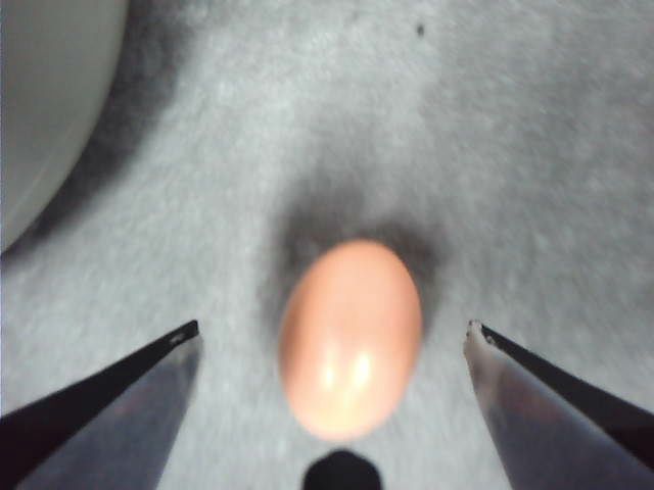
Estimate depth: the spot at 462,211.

6.4 inches

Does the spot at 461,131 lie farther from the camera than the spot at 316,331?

yes

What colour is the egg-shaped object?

The egg-shaped object is orange-brown.

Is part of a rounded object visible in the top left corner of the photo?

Yes, a curved edge

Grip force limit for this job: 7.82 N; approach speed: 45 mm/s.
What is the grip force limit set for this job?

The grip force limit is 7.82 N.

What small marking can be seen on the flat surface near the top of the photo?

A small dark spot

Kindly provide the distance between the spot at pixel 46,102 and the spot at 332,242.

3.8 inches

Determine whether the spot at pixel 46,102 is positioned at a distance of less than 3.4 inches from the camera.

no

